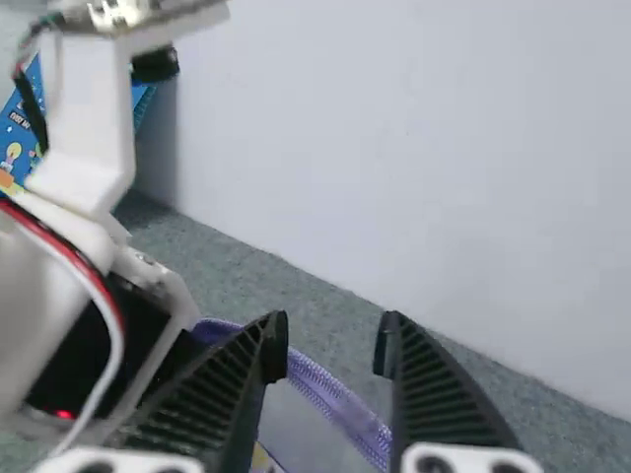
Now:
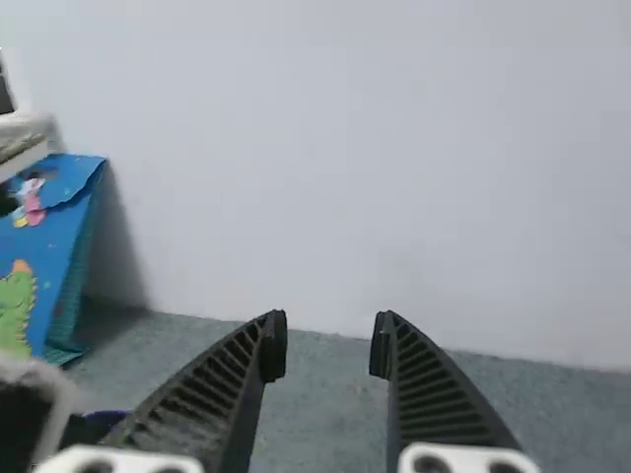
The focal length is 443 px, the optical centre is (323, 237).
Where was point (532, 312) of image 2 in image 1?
[544, 328]
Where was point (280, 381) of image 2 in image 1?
[290, 318]
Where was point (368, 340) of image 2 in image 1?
[381, 305]
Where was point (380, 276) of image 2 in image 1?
[410, 249]
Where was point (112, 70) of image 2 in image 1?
out of view
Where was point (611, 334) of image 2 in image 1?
[611, 371]
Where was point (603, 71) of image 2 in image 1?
out of view
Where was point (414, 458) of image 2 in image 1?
on the gripper
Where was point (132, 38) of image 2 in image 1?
out of view
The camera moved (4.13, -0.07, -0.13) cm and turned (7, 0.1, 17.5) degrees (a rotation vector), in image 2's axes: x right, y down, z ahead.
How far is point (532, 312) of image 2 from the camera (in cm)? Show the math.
In image 1: (544, 328)
Lens distortion: small
Without the rotation = (544, 328) rotated by (-7, -0.1, -17.5) degrees = (574, 312)
Parallax in x = 574 − 532 = 42 px
Pixels from centre = 574 − 323 = 251 px
Depth = (focal length × move right − pixels from centre × move ahead) ÷ parallax = (443 × 4.13 − 251 × (-0.13)) ÷ 42 = (1829.59 − (-32.63)) ÷ 42 = 1862.22 ÷ 42 = 44.3 cm
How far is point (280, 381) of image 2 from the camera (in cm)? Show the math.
In image 1: (290, 318)
Lens distortion: small
Without the rotation = (290, 318) rotated by (-7, -0.1, -17.5) degrees = (323, 381)
Parallax in x = 323 − 280 = 43 px
Pixels from centre = 323 − 323 = 0 px
Depth = (focal length × move right − pixels from centre × move ahead) ÷ parallax = (443 × 4.13 − 0 × (-0.13)) ÷ 43 = (1829.59 − 0) ÷ 43 = 1829.59 ÷ 43 = 42.5 cm
